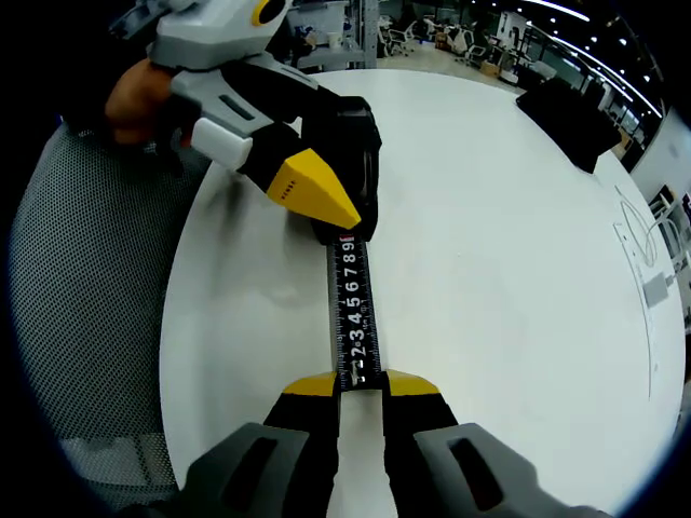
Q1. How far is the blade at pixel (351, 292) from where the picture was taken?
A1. Roughly 0.134 meters.

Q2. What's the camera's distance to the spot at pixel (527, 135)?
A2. The camera is 0.251 meters from the spot at pixel (527, 135).

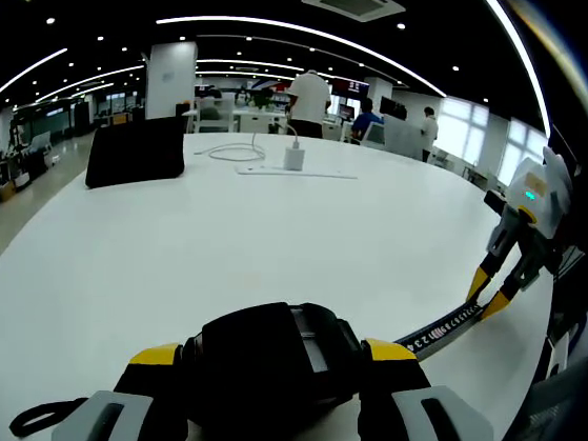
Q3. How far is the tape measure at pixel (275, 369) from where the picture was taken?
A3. Roughly 0.057 meters.

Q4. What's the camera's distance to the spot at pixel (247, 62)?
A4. The camera is 5.230 meters from the spot at pixel (247, 62).

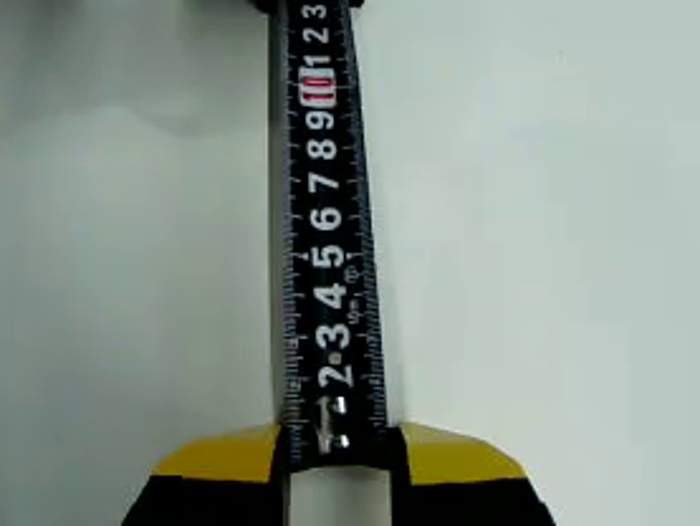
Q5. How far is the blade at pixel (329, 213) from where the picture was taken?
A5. Roughly 0.132 meters.

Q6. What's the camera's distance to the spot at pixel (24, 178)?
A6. The camera is 0.148 meters from the spot at pixel (24, 178).

